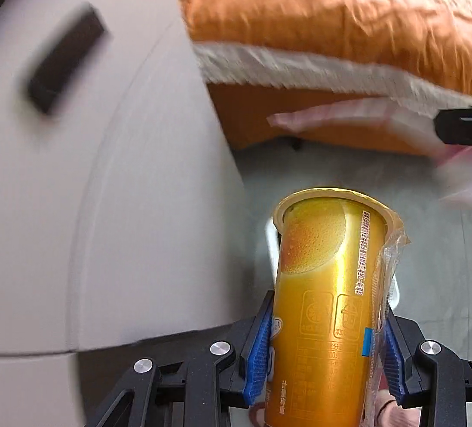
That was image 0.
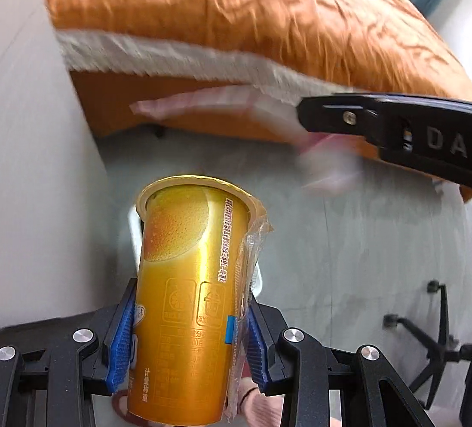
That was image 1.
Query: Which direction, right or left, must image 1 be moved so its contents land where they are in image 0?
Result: Right
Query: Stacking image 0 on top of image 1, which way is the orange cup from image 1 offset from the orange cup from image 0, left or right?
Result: Left
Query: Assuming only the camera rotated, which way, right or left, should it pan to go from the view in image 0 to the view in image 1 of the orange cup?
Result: Right
